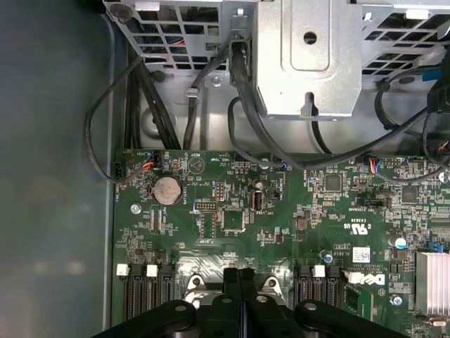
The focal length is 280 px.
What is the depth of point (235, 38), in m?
0.16
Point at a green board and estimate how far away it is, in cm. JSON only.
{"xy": [339, 210], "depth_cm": 20.7}
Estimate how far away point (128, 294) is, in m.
0.20
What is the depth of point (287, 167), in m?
0.21
